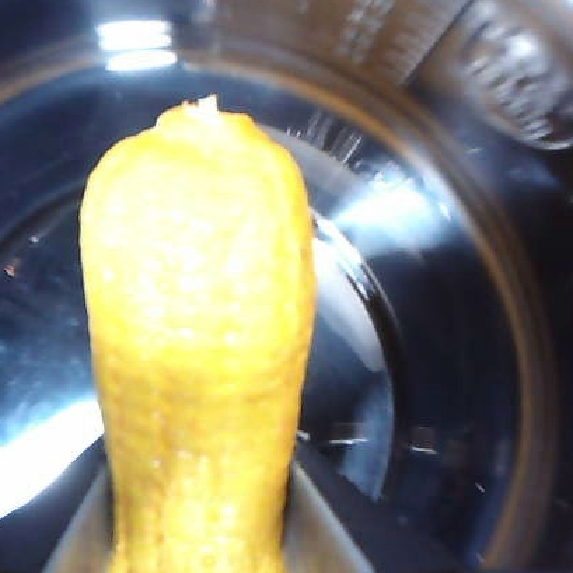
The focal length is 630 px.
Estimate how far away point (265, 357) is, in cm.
9.5
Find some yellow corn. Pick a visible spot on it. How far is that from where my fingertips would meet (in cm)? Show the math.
Where the fingertips would meet: at (205, 447), depth ≈ 13.4 cm
Yellow corn: at (196, 240), depth ≈ 8.9 cm
Forward = object depth − fingertip depth = 8.9 − 13.4 = -4.5 cm
Right of the fingertips ≈ -0.1 cm
Down from the fingertips ≈ -3.8 cm
Straight-line distance = √(forward² + right² + down²) = √((-4.5)² + (-0.1)² + (-3.8)²) = 5.9 cm
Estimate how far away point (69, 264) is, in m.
0.182
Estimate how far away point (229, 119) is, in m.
0.096
